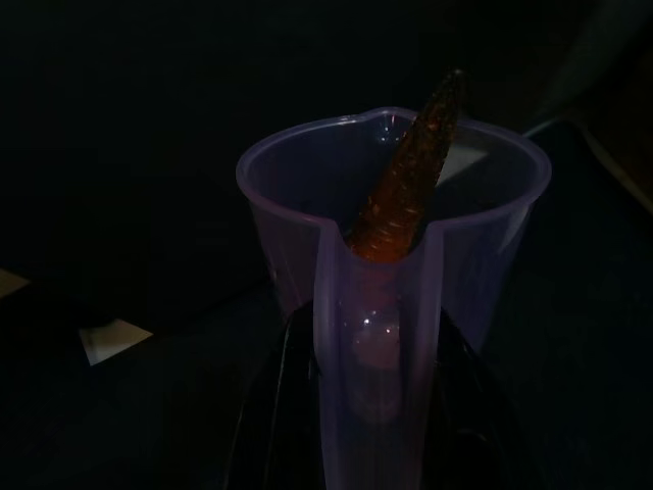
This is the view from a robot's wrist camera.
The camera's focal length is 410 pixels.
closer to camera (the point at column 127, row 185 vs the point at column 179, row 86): The point at column 179, row 86
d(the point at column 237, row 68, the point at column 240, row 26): 3.2 centimeters
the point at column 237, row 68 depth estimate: 28.5 centimeters
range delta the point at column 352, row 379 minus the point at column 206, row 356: -55.0 centimeters
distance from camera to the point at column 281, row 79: 31.2 centimeters
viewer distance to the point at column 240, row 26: 25.9 centimeters
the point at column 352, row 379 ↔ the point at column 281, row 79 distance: 27.5 centimeters
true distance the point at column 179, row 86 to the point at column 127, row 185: 9.6 centimeters
